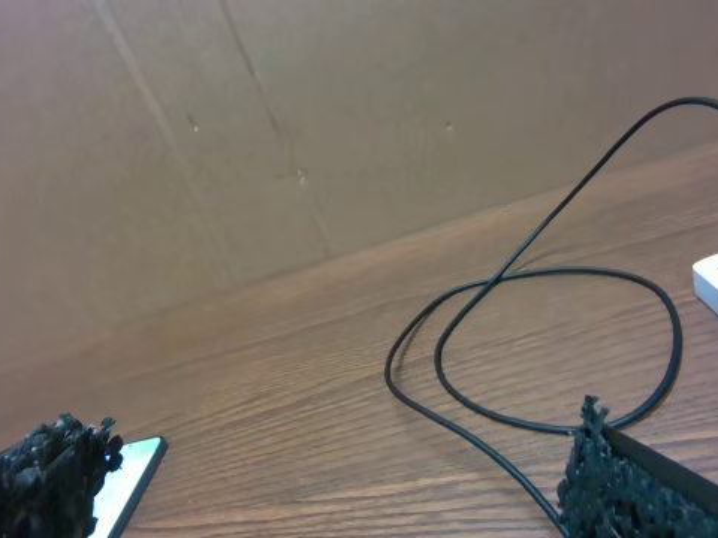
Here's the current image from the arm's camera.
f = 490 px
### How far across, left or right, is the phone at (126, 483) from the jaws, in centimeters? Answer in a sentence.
The sideways correction needed to align the end effector with the phone at (126, 483) is 18 centimeters to the left.

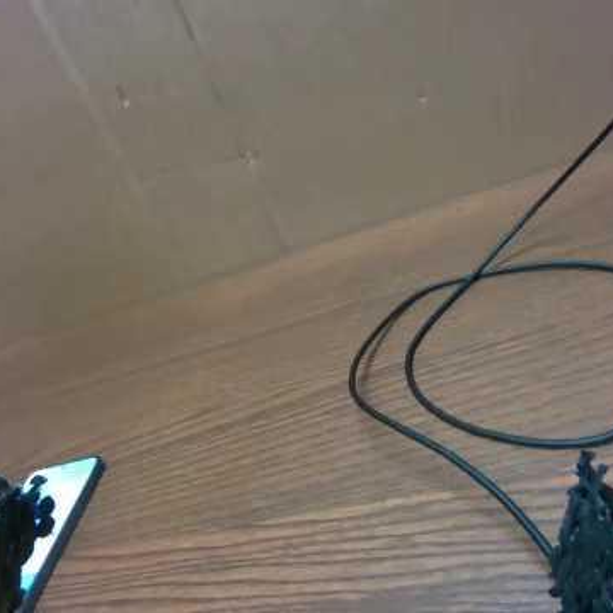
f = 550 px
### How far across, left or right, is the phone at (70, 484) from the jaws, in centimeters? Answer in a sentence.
The sideways correction needed to align the end effector with the phone at (70, 484) is 18 centimeters to the left.

